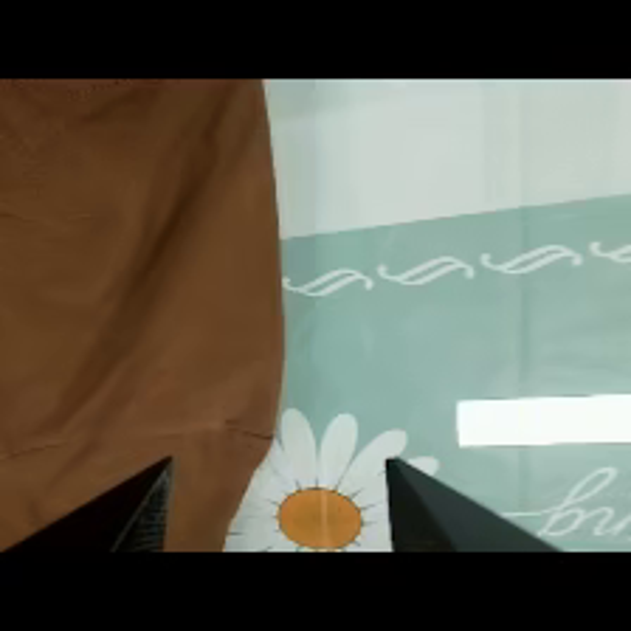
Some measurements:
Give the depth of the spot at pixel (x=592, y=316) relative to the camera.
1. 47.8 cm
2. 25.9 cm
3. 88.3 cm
2. 25.9 cm
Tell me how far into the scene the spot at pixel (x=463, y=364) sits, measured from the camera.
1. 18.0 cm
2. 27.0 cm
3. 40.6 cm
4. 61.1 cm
2. 27.0 cm
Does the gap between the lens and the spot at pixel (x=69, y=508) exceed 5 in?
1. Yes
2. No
1. Yes
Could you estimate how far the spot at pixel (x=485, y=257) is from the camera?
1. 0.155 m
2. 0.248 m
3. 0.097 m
2. 0.248 m
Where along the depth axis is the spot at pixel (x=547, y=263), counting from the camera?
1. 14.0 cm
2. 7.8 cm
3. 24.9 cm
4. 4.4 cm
3. 24.9 cm
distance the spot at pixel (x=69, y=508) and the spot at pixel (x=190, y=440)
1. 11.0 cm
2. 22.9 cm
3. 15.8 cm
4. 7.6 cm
4. 7.6 cm
